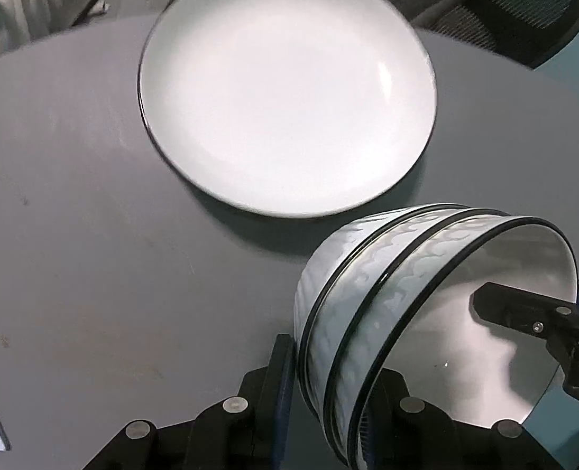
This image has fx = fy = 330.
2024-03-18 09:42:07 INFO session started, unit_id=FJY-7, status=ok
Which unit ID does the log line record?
FJY-7
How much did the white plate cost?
I can't tell the plate's price from a photo.
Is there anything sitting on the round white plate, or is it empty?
The plate is empty.
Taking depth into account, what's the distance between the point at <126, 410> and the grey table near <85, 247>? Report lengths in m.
approx. 0.106 meters
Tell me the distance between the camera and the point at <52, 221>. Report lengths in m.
approx. 0.166 meters
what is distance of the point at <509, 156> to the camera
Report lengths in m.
approx. 0.231 meters
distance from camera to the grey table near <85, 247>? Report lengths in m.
approx. 0.170 meters
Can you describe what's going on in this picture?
A round white plate lies on a plain grey surface. Beside it, a white bowl-like object with dark rims is tilted on its side, with black gripper parts around it at the lower right.
